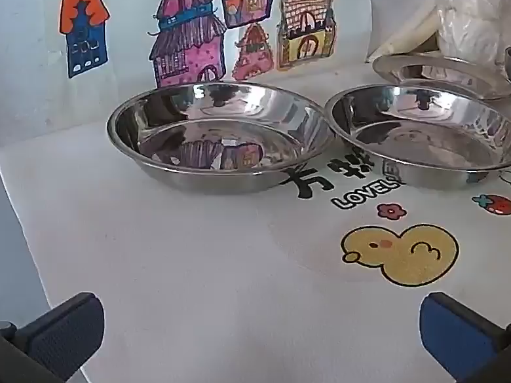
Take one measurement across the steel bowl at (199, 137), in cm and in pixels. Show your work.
True span ≈ 15.4 cm
Edge pixels: (109, 137), (333, 137)
Span in the image = 333 − 109 = 224 px
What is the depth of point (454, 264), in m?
0.263
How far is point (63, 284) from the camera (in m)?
0.247
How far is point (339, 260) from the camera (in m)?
0.267
